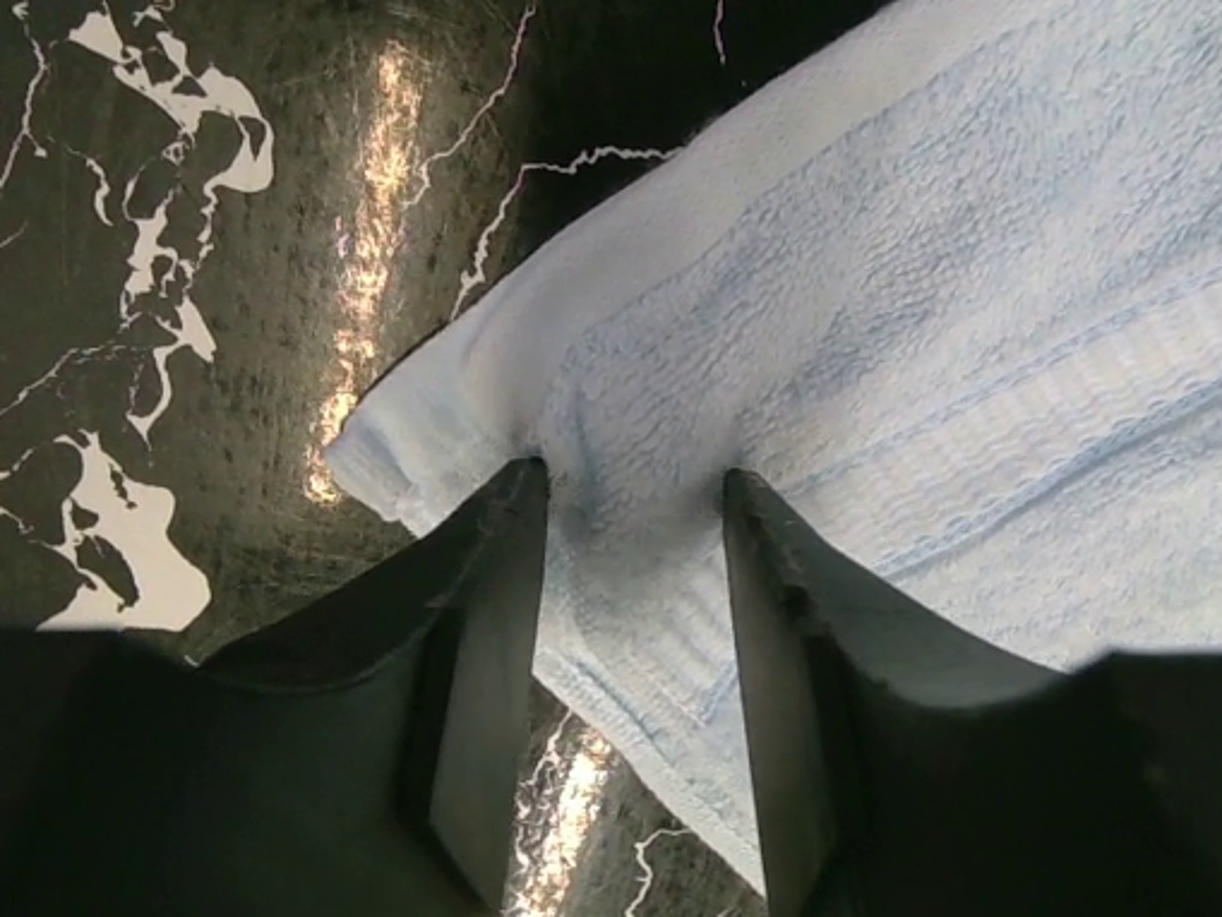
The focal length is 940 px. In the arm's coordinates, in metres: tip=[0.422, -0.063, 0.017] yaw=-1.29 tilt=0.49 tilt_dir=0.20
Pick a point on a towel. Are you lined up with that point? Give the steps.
Towel: pixel (1035, 282)
Spot straight below the gripper: (635, 495)
Gap right in the picture ≈ 0.059 m
Gap up in the picture ≈ 0.036 m
Picture right, in the arm's axes = (cos(yaw), sin(yaw)) = (cos(-1.29), sin(-1.29)) = (0.277, -0.961)
Picture up, in the arm's axes = (-sin(yaw), cos(yaw)) = (0.961, 0.277)
Move = gap right · picture right + gap up · picture up = 0.059 · (0.277, -0.961) + 0.036 · (0.961, 0.277) = (0.051, -0.047) m
Goal = tip + move = (0.422, -0.063) + (0.051, -0.047) = (0.473, -0.110) m
Distance to move = √(0.051² + (-0.047)²) = 0.069 m
Lined up (within 0.02 m)? 0.069 ≥ 0.02, so no
